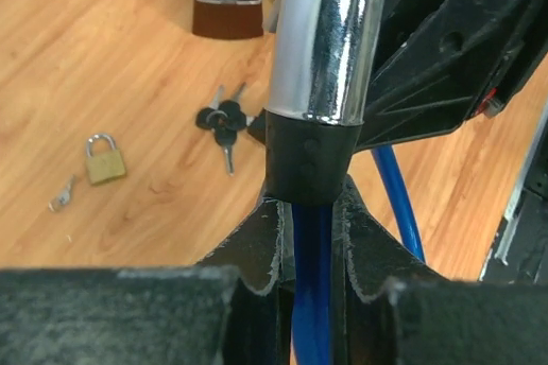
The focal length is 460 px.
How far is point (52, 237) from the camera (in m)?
0.473
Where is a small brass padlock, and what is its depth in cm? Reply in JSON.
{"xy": [106, 168], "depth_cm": 50.0}
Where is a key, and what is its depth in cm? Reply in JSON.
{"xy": [225, 135], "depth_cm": 54.3}
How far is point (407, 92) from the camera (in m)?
0.181
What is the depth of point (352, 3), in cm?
10.4
